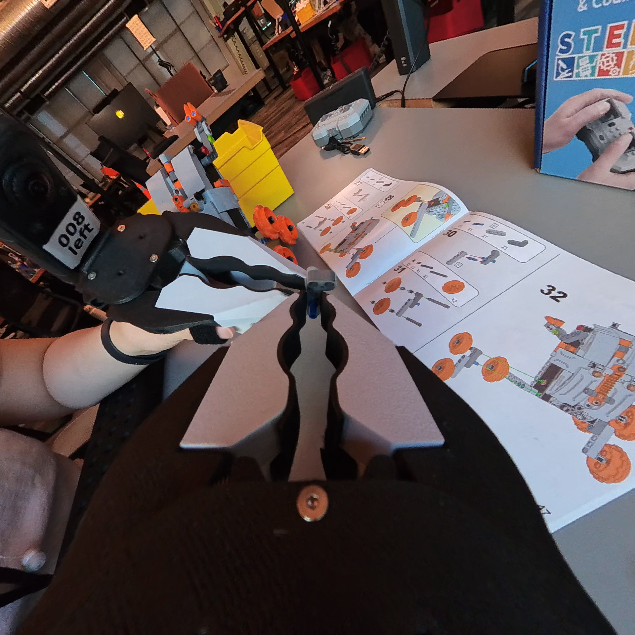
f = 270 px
The scene depth at the yellow bin at column 254, row 165 is 396 mm.
Point column 370, row 107 appears at a camera distance of 436 mm.
Looking at point column 107, row 158 and point column 148, row 374, the camera sits closer to point column 148, row 374.
Between point column 444, row 121 and point column 499, row 322, the lens is nearest to point column 499, row 322.
Seen from the camera, point column 56, row 348 lies at a depth of 319 mm.
